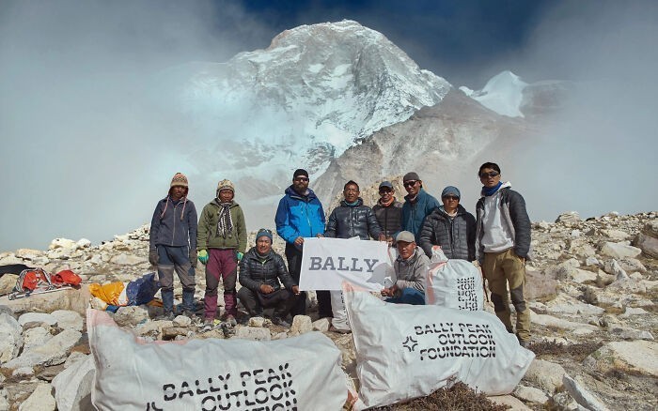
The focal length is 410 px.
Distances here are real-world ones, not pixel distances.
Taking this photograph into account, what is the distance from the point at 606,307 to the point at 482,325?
14.4ft

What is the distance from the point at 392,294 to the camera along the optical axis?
4586mm

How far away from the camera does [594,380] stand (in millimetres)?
3492

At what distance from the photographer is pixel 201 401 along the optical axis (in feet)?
7.43

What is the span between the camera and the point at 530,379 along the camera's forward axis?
3.43 meters

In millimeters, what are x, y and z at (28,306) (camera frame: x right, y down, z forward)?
(-4614, 1552, 6320)

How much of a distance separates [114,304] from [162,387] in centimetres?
520

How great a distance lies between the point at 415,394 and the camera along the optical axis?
2.91 meters

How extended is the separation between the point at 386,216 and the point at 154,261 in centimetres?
327

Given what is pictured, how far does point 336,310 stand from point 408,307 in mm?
2097

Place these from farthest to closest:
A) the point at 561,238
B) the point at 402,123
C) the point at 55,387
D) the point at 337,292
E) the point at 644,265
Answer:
1. the point at 402,123
2. the point at 561,238
3. the point at 644,265
4. the point at 337,292
5. the point at 55,387

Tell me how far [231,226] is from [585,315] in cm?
525

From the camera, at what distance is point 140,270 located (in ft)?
35.3

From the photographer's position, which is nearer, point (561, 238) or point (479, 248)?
point (479, 248)

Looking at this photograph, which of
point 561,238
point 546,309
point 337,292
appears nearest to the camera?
point 337,292

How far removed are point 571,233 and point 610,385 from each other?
10.4 m

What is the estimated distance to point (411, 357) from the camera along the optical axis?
291 centimetres

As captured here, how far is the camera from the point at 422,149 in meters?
35.7

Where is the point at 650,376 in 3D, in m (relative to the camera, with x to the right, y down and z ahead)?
(2.73, 1.46, 3.49)

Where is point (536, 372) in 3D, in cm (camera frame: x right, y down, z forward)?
(174, 140, 345)

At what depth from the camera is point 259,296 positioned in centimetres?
567

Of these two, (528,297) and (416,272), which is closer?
(416,272)

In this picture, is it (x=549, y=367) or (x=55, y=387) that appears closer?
(x=55, y=387)
